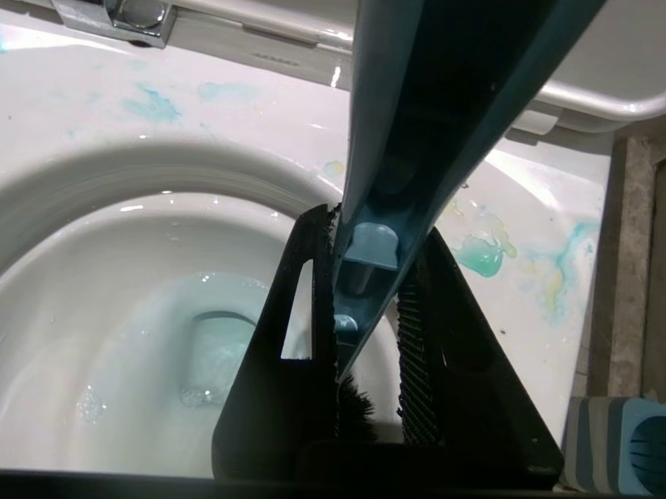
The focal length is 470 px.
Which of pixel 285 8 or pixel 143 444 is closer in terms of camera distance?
pixel 285 8

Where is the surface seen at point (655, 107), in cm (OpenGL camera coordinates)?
(13.5, 6.0, -19.8)

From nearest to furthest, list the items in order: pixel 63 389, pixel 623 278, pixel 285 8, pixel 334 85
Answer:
pixel 285 8, pixel 334 85, pixel 63 389, pixel 623 278

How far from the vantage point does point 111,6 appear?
0.222m

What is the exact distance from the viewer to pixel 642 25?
0.547ft

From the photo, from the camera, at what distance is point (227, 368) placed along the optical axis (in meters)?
0.377

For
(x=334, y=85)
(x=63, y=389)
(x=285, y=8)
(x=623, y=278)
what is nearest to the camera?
(x=285, y=8)

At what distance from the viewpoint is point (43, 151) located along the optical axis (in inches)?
8.86

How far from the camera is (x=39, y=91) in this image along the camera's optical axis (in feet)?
0.756

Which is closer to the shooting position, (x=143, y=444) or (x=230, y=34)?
(x=230, y=34)

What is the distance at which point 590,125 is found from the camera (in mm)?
223

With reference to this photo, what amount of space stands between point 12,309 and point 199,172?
142 mm

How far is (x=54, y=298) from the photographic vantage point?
28.4 cm

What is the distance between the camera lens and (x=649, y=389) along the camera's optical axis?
0.582 m

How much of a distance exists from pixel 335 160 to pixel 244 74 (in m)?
0.065

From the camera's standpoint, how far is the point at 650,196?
2.132 ft

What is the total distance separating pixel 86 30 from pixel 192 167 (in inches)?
3.54

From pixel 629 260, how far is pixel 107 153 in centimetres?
65.9

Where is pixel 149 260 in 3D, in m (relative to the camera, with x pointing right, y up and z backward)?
(-0.121, -0.008, -0.302)

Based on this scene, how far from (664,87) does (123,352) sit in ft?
1.146

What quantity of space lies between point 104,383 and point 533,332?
28.3cm

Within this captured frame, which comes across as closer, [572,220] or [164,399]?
[572,220]

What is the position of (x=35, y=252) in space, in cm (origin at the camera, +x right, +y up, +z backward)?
(-17.3, -0.2, -26.3)
